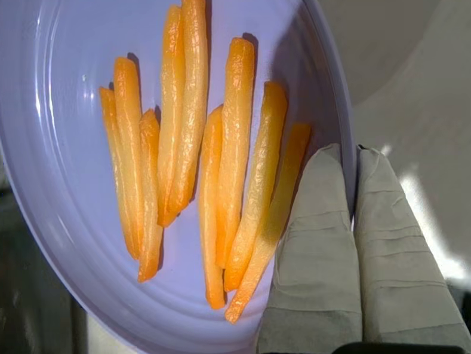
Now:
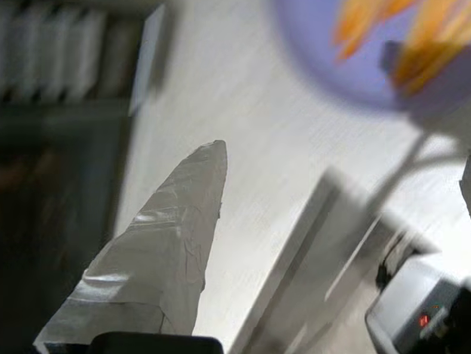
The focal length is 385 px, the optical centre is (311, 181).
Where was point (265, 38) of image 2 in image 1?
hidden
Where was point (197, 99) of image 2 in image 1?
hidden
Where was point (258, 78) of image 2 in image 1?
hidden
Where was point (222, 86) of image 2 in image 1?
hidden
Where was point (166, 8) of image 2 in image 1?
hidden
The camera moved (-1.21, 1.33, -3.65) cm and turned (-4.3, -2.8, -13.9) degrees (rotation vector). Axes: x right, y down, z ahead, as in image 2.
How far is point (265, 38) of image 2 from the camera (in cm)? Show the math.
Same point in image 1: hidden, so can't triangulate
Estimated depth ~ 33.6 cm
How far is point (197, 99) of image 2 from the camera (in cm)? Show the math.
Same point in image 1: hidden, so can't triangulate
Estimated depth ~ 39.6 cm
